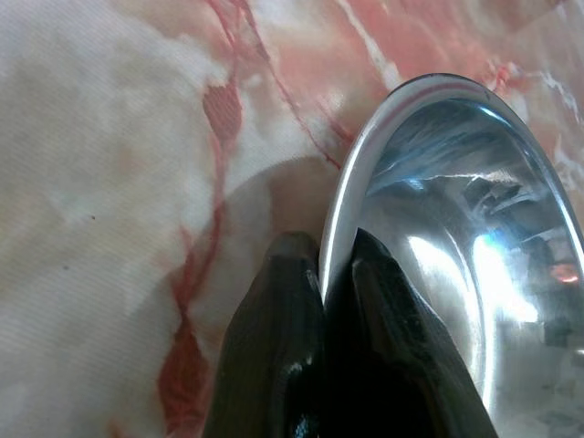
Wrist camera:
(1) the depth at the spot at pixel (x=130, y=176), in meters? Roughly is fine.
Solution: 0.10 meters
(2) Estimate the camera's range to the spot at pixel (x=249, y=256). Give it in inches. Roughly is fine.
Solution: 5 inches
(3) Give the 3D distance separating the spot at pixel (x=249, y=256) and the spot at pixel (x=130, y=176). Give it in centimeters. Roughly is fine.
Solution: 4 centimeters
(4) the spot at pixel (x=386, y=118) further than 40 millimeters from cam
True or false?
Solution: True
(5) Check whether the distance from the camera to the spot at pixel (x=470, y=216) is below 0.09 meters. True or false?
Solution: False
